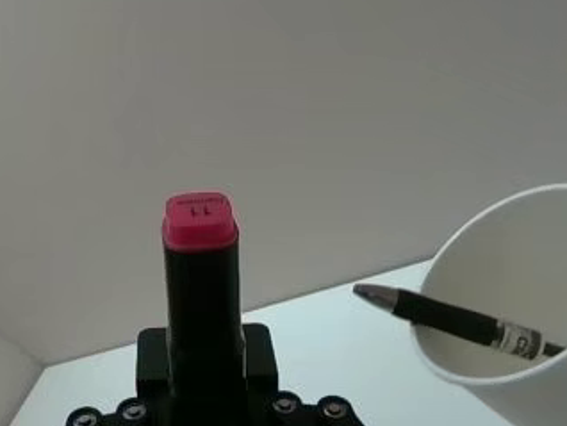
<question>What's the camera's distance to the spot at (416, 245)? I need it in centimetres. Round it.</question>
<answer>50 centimetres.</answer>
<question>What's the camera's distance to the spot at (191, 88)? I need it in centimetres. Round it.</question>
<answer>45 centimetres.</answer>
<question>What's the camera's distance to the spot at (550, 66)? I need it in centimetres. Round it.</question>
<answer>37 centimetres.</answer>
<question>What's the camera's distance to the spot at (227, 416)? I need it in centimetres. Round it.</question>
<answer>15 centimetres.</answer>
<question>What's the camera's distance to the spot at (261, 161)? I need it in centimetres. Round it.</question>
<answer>49 centimetres.</answer>
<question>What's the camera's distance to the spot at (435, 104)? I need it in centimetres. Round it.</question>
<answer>41 centimetres.</answer>
